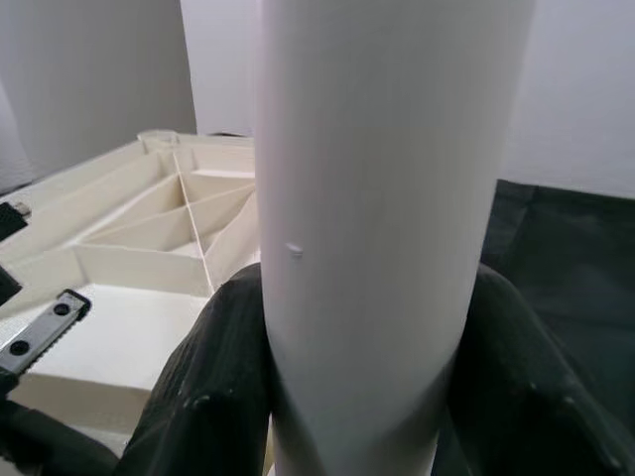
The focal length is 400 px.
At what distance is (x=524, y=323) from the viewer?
0.06 metres

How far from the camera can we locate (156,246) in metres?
0.33

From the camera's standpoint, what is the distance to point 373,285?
54 millimetres

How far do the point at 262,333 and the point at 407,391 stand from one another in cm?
2.4

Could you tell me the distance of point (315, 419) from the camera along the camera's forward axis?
0.213ft

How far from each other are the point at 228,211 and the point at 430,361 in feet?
1.11

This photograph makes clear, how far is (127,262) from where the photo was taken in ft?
0.92

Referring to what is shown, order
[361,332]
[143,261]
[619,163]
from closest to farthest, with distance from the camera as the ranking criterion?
[361,332]
[143,261]
[619,163]

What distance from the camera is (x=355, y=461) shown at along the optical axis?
6.7cm

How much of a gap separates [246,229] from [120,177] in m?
0.19

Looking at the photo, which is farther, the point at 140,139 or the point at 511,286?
the point at 140,139

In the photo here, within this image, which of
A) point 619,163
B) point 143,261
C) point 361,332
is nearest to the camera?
point 361,332

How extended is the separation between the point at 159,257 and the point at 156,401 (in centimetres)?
23.6

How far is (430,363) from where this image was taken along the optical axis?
61 millimetres

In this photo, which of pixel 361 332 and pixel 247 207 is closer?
pixel 361 332

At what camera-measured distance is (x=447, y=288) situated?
0.06 meters

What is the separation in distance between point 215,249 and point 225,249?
0.01 metres

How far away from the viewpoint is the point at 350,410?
62mm

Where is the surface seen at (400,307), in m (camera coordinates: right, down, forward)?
(0.011, 0.010, 0.056)

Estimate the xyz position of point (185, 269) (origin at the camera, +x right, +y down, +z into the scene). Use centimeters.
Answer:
(-9.3, 2.6, 27.9)

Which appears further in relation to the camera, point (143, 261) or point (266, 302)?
point (143, 261)

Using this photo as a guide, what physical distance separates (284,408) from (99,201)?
1.227 ft

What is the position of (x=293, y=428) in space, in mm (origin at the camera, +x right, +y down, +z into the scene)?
(-4, 34, 69)
